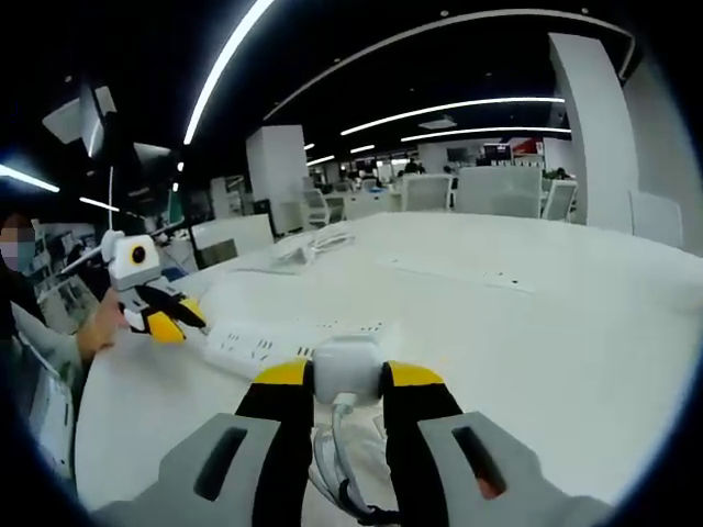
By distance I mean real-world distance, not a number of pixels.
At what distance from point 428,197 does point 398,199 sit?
81.2cm

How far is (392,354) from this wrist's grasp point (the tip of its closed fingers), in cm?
8.9

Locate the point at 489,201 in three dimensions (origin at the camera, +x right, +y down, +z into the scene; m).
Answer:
(0.634, -0.288, 0.896)

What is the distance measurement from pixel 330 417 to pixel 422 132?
17.373ft

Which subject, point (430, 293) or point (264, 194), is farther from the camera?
point (264, 194)

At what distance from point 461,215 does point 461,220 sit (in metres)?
0.10

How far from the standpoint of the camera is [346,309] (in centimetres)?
30.3

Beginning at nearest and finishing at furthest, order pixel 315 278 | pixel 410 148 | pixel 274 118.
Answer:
pixel 315 278, pixel 274 118, pixel 410 148

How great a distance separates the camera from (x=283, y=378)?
0.09 meters

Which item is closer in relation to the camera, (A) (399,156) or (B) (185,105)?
(B) (185,105)

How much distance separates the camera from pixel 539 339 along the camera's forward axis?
171 millimetres

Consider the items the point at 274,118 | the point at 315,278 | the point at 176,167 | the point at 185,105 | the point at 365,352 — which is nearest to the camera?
the point at 365,352

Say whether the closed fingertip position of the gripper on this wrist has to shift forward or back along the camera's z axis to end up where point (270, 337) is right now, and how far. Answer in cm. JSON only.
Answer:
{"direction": "forward", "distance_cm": 8.9}

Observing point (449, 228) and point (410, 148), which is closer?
point (449, 228)

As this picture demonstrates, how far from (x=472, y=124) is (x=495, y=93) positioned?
1084mm

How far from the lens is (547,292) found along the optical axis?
0.799 ft

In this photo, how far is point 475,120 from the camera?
11.872ft

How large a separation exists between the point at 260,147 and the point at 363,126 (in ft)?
7.24

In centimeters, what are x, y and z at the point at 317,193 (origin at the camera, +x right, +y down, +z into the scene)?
(-46.0, -100.0, 316.1)

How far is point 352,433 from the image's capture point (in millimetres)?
129

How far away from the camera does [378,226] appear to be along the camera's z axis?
810 mm

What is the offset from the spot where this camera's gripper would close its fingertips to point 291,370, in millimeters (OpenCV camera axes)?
(-37, -9, -36)

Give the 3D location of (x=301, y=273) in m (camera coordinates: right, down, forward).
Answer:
(-0.097, 0.019, 0.455)

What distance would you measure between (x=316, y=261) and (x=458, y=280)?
1.006 ft

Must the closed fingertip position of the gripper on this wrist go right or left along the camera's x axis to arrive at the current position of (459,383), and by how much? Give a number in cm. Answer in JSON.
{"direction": "right", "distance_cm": 7.8}

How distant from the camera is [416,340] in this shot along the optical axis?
22.0 centimetres

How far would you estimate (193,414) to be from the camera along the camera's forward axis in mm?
138
